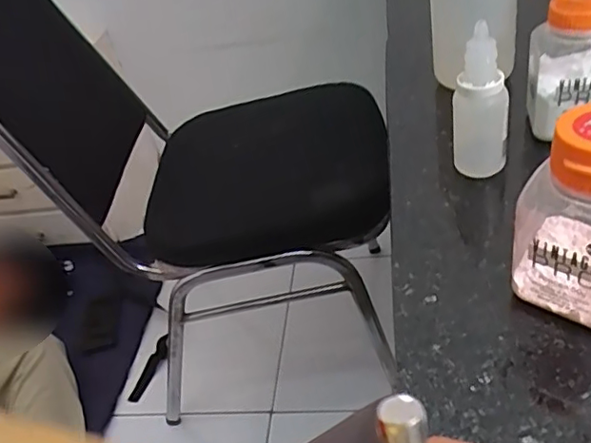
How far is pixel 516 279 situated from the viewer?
8.42 inches

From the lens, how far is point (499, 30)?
315 millimetres

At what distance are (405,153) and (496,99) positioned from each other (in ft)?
0.219

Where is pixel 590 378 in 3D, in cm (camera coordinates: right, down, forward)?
(9.9, 5.3, 18.8)

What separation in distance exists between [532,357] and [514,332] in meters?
0.012

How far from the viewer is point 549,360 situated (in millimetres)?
195

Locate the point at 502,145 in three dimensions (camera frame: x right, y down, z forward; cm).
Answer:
(9.8, -3.6, 26.7)

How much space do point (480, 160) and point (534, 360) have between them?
0.109 m

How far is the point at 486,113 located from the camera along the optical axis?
0.846 ft

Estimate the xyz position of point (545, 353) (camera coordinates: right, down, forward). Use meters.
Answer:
(0.088, 0.046, 0.198)

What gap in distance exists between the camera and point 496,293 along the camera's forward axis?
0.220 metres

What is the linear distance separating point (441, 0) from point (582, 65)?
0.089 metres

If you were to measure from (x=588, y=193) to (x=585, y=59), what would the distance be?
0.484ft

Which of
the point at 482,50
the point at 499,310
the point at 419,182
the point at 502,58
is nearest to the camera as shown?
the point at 499,310

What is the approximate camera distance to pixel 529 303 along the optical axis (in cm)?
21.3

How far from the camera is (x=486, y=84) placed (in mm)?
249

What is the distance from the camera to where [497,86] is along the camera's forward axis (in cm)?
25.0

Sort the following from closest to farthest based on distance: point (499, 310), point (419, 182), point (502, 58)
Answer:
point (499, 310), point (419, 182), point (502, 58)

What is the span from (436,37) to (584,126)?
0.187m

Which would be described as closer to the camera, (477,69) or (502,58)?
(477,69)

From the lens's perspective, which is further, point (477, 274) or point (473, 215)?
point (473, 215)

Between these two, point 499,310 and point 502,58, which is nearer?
point 499,310

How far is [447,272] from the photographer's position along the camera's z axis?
0.234 meters
